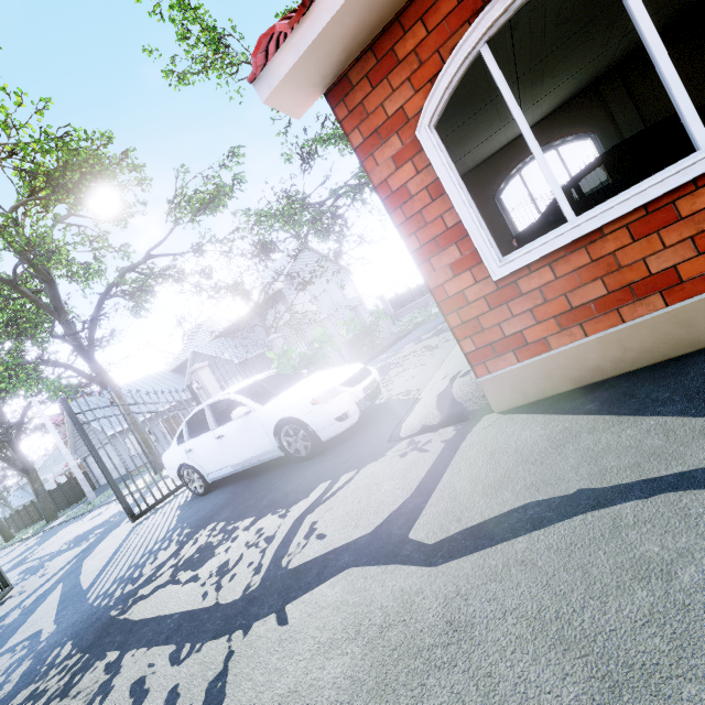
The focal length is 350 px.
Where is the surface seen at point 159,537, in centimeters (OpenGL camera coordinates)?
(-286, -273, -522)

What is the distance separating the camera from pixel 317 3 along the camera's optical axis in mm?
2354

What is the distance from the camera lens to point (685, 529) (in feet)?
4.25

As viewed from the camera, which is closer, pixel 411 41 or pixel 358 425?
pixel 411 41

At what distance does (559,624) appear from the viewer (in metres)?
1.22

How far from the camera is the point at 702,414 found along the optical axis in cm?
180

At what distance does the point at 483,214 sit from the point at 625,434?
7.13 m

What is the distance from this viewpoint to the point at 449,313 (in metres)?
3.05

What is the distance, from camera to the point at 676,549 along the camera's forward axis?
1.25 m

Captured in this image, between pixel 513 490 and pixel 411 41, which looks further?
pixel 411 41

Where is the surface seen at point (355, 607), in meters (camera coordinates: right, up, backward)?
(0.01, -1.30, -1.79)

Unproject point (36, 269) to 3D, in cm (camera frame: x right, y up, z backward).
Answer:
(-1195, 315, -1334)

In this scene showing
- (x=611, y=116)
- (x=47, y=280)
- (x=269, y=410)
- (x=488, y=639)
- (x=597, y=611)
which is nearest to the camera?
(x=597, y=611)

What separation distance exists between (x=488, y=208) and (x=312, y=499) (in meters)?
7.28

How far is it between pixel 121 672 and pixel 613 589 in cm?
299

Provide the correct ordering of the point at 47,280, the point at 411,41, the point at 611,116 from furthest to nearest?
the point at 47,280 → the point at 611,116 → the point at 411,41

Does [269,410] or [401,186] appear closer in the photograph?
[401,186]

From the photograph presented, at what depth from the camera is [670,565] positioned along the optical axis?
3.96 feet

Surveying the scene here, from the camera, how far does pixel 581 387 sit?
2752 mm

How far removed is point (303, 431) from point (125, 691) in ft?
9.52

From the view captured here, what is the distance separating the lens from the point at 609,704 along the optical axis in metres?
0.96

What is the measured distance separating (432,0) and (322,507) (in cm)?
402

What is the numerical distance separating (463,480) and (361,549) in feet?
2.62
